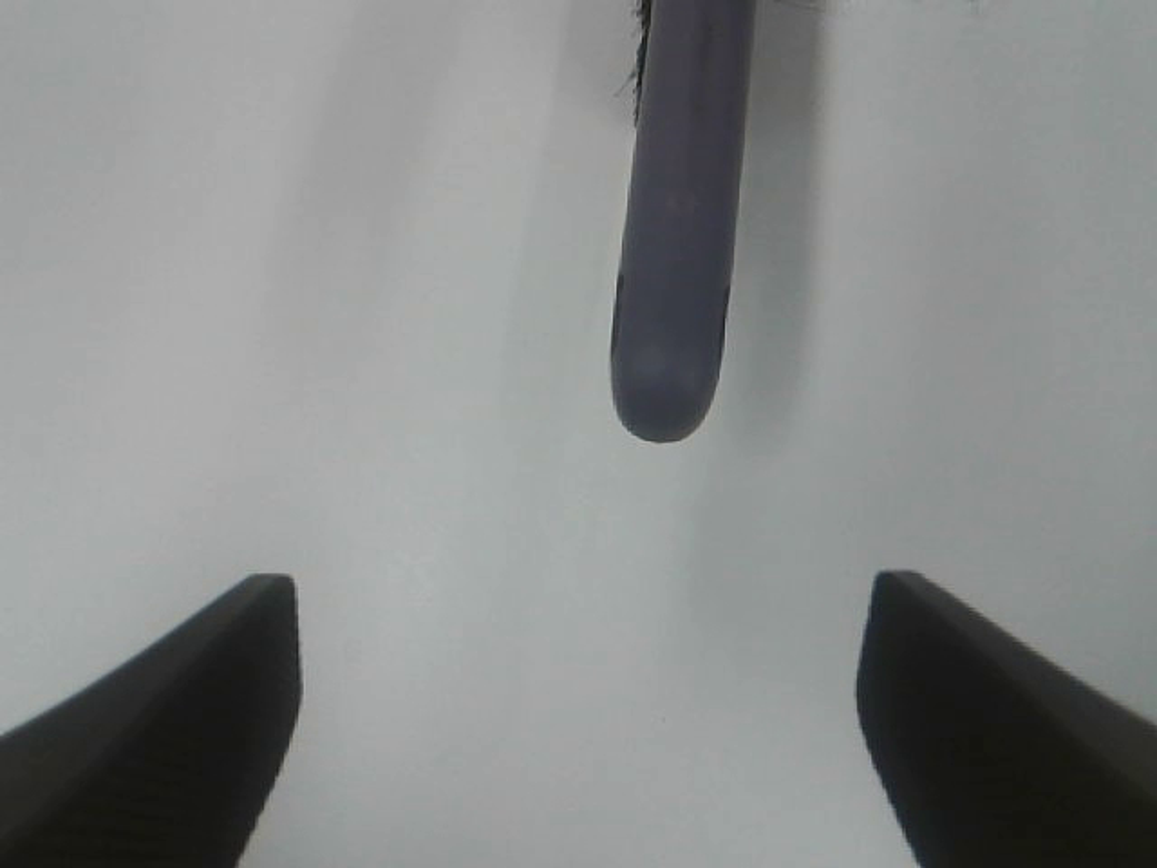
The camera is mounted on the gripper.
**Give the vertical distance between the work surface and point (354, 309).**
0.0 inches.

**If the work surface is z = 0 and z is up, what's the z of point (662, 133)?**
5.1 inches.

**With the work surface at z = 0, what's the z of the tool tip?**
9.0 inches.

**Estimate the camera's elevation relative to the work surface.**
13.8 inches.

